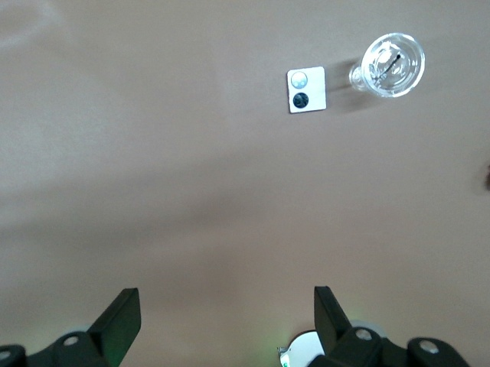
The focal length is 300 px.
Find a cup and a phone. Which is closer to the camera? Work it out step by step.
Cup: at (393, 64), depth ≈ 46.0 cm
Phone: at (306, 90), depth ≈ 61.6 cm
Comparison: 46.0 < 61.6
Closer: cup
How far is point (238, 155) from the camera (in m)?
0.658
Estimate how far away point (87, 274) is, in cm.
75.5
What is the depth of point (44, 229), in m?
0.731
